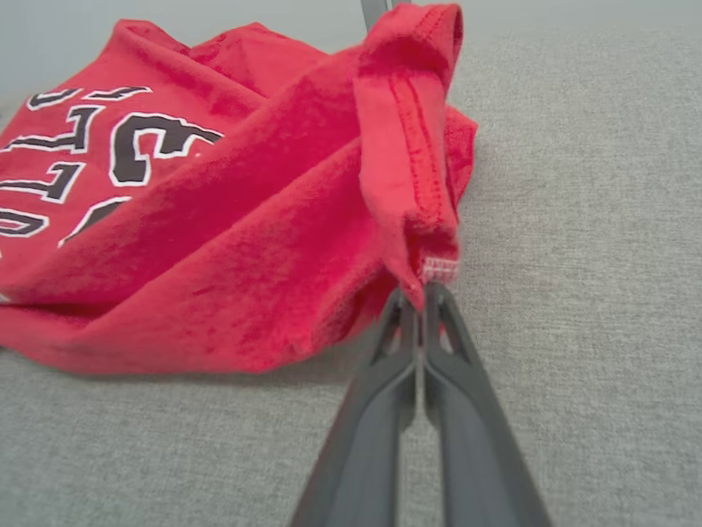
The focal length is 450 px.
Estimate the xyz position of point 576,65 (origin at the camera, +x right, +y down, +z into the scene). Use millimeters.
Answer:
(149, -131, 277)

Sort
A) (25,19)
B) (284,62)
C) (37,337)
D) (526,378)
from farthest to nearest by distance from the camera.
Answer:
(25,19)
(284,62)
(37,337)
(526,378)

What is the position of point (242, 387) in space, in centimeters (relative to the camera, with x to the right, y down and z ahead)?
(-4.0, 4.6, 17.3)

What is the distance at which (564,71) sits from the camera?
27.2cm

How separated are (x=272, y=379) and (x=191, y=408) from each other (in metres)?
0.032

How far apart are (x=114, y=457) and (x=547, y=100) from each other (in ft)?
0.892

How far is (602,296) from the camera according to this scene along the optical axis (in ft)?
0.508

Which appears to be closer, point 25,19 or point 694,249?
point 694,249

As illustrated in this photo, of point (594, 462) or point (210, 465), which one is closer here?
point (594, 462)

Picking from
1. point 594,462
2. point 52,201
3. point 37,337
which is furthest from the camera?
point 52,201

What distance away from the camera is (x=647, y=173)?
19.0 centimetres

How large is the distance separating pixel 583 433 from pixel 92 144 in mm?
255

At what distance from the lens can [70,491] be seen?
169mm

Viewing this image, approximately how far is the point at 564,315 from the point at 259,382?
0.115 metres

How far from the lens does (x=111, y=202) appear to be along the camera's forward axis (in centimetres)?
21.3

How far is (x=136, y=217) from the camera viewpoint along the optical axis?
17.0cm

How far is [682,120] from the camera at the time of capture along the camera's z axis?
211 mm

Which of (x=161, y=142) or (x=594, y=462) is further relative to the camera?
(x=161, y=142)

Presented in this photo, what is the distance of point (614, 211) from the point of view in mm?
179

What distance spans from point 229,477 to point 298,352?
4.6 centimetres

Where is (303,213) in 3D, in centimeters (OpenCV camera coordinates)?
(-1.5, -1.6, 14.4)

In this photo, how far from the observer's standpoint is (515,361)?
0.149 m

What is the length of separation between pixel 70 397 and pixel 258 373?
0.269ft
